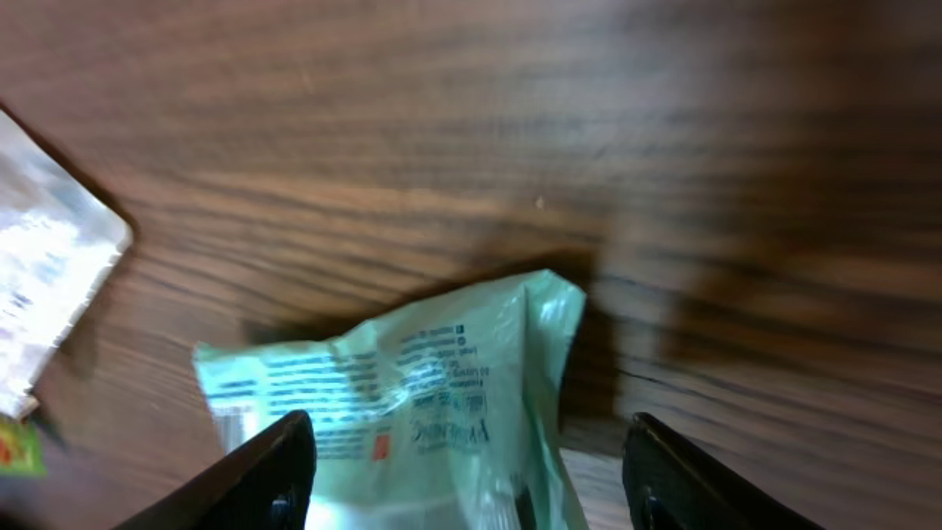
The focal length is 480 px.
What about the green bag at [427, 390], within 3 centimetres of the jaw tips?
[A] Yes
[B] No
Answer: A
